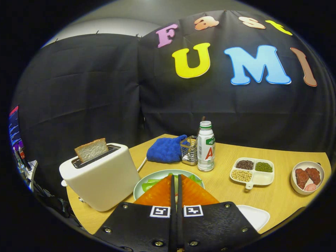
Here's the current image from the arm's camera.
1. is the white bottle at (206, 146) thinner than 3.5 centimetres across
No
